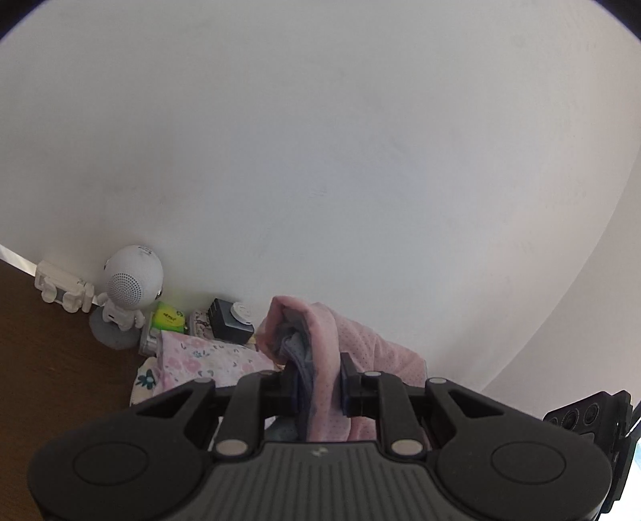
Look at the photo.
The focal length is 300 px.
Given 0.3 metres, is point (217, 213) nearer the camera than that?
No.
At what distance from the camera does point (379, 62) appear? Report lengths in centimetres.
~31.2 centimetres.
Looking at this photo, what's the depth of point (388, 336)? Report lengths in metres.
~0.634 metres.
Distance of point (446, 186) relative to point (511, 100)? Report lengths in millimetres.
~236 millimetres.
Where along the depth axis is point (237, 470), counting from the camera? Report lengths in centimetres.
~5.0 centimetres.
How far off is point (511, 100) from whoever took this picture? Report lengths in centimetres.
~38.6 centimetres.
